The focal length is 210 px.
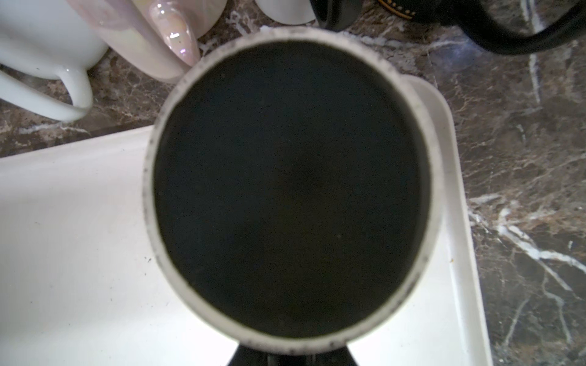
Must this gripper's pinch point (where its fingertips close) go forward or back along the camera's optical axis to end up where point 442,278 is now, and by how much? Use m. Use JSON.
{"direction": "forward", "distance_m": 0.050}

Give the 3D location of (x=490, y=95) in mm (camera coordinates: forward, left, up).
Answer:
(145, -139, 57)

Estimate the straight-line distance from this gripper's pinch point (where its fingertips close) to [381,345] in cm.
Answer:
10.3

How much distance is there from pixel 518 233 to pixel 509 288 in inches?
1.46

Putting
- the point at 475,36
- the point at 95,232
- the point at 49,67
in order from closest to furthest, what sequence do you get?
the point at 475,36, the point at 49,67, the point at 95,232

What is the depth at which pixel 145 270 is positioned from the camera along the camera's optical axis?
0.156 meters

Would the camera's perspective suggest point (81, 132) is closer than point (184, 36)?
No

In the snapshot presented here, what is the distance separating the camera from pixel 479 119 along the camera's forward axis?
14.5 cm

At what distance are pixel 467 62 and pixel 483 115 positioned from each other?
0.121 feet

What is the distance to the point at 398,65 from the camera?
14.8 cm

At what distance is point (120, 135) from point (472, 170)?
0.825ft

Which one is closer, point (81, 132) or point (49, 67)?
point (49, 67)

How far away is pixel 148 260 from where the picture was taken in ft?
0.512

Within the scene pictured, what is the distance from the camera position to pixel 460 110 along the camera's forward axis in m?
0.146

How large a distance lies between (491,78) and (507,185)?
72mm

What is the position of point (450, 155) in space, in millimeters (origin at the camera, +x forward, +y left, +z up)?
(134, -104, 16)

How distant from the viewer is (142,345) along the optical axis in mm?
157

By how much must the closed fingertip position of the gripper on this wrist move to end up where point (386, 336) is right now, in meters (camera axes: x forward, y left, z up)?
(0.053, -0.069, -0.054)

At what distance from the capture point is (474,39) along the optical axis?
0.368 ft

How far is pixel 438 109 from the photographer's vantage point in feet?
0.439

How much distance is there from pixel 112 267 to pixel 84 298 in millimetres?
32

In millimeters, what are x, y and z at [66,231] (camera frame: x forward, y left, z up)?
(159, 176, -36)

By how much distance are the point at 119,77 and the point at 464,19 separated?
0.238 meters

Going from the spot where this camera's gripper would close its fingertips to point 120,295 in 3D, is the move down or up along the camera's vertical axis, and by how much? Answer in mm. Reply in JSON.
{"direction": "down", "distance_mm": 32}

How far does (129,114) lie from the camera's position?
159mm

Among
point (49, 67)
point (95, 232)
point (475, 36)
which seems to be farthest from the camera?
point (95, 232)
